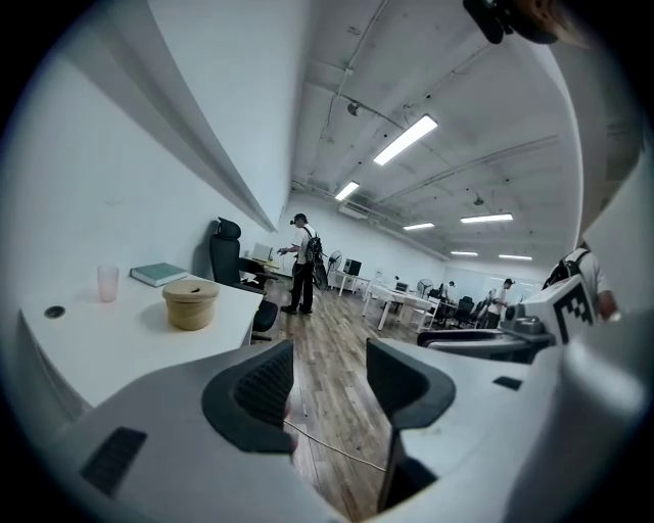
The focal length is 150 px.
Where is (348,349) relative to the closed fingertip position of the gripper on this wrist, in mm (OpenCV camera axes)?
(234, 1114, 1763)

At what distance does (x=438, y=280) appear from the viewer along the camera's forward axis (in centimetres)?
561.3

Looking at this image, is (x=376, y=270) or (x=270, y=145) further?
(x=376, y=270)

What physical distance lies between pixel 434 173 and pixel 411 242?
3.297 meters

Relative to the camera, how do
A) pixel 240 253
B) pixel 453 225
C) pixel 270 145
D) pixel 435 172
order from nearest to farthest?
pixel 270 145 < pixel 240 253 < pixel 435 172 < pixel 453 225

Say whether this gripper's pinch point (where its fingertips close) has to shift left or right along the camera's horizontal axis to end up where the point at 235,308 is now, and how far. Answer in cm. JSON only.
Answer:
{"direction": "left", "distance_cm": 40.8}

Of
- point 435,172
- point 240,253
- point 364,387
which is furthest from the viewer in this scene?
point 435,172

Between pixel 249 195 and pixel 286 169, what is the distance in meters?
1.930

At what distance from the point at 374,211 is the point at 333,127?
3356mm

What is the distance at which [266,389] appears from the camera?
2.40 inches

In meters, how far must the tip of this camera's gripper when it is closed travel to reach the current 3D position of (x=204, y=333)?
0.469

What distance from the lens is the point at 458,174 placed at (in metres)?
2.323

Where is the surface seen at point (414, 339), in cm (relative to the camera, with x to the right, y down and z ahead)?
(168.8, 156.3, 268.4)

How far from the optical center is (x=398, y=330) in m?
3.017

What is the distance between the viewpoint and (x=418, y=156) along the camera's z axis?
2419 mm

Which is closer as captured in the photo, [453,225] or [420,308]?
[420,308]

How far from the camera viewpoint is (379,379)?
0.077m

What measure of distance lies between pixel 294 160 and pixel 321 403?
463.6 centimetres

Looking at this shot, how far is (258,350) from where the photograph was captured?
71 millimetres

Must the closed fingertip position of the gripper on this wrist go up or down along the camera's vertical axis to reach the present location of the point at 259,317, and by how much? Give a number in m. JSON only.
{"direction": "down", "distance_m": 0.402}

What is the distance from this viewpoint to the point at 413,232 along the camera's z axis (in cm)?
552.0

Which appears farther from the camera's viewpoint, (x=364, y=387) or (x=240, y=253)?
(x=240, y=253)

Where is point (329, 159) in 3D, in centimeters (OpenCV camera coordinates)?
(-3.1, -252.5, 334.6)

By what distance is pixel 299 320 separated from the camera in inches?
93.24

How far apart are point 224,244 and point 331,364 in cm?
159.2

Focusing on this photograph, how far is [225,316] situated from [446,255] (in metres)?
7.230

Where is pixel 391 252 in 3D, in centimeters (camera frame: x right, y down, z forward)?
(237.4, -37.9, 571.2)
